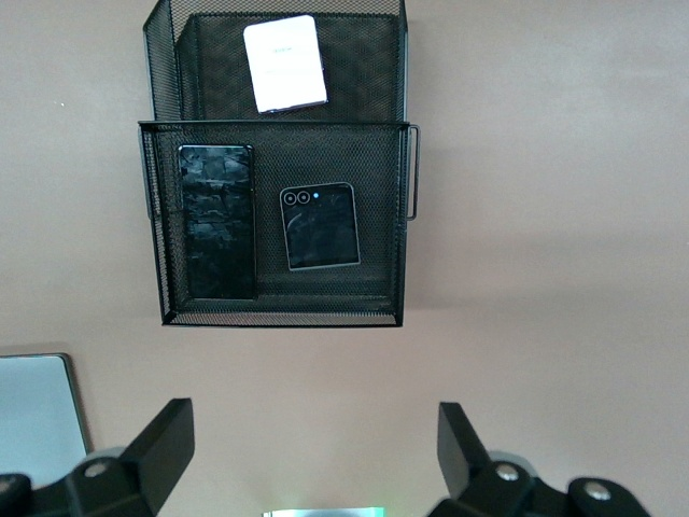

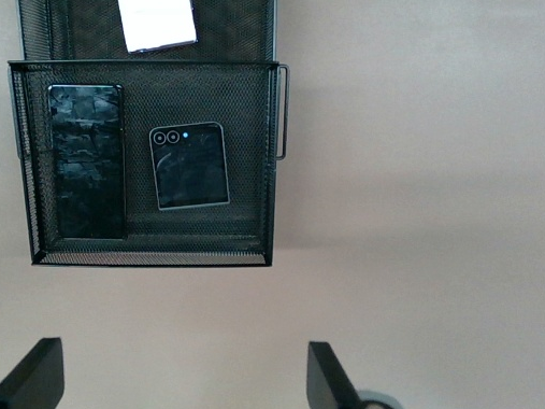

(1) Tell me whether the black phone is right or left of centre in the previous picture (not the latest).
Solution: left
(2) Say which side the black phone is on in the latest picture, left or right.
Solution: left
